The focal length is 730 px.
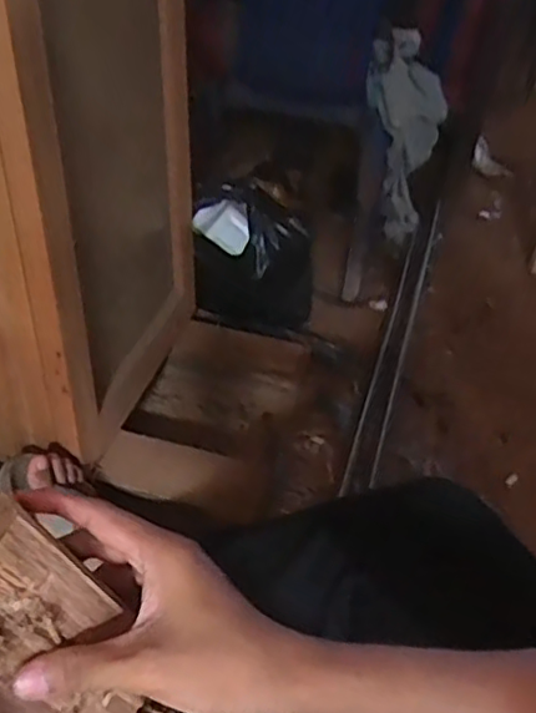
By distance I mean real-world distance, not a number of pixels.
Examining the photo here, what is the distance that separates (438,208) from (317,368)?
0.71m

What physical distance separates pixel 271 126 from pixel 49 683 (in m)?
1.55

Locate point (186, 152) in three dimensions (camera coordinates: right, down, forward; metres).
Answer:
(-0.148, -0.361, 1.351)

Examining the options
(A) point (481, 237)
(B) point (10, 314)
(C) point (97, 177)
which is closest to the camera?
(B) point (10, 314)

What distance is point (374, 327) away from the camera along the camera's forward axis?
1645 millimetres

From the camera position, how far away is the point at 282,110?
1.66m

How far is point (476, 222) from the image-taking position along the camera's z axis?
6.600 feet

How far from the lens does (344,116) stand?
159.9cm

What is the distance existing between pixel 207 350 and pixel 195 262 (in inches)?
6.57

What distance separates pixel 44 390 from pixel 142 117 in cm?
52.0

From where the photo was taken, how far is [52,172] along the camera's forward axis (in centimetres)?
84.3

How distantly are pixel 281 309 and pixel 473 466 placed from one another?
17.98 inches

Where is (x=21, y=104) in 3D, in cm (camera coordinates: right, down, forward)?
(-25.1, -25.4, 76.1)

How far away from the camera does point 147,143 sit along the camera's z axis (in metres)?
1.25

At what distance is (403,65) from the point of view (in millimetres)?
1485

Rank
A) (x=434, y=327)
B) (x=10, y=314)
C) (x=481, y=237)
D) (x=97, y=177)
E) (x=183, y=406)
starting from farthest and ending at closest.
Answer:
(x=481, y=237), (x=434, y=327), (x=183, y=406), (x=97, y=177), (x=10, y=314)

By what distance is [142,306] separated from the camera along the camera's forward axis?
1260mm

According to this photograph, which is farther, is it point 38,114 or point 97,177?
point 97,177

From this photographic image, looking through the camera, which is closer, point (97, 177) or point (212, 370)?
point (97, 177)

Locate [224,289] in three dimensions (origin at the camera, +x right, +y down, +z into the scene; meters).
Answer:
(-0.082, -0.121, 1.380)

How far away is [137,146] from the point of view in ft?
4.03

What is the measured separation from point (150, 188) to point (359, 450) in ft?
1.90

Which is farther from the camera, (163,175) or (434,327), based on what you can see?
(434,327)
